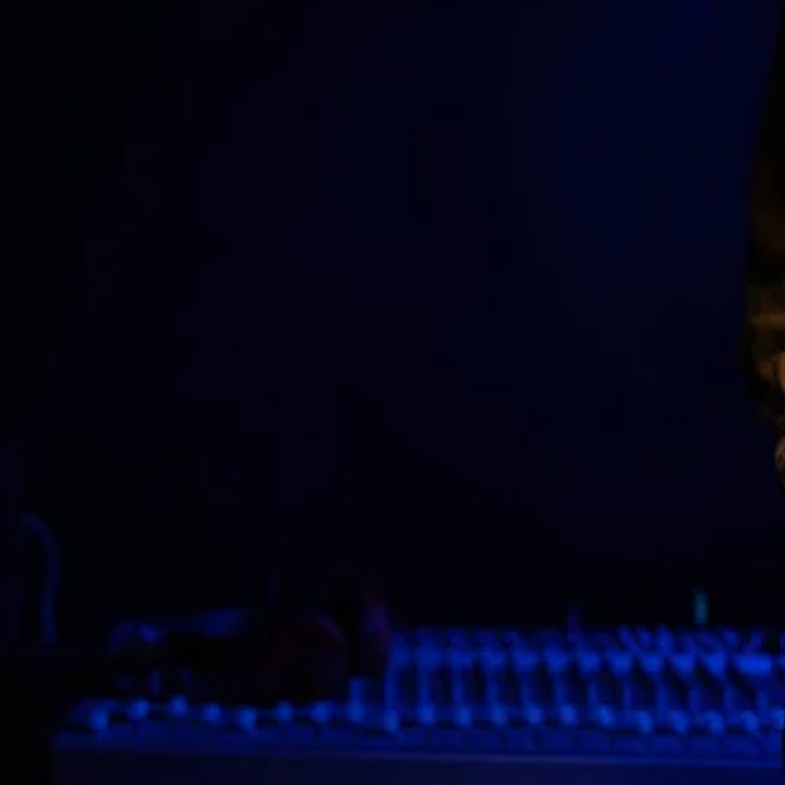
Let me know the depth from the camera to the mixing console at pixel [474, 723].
2.288 m from the camera.
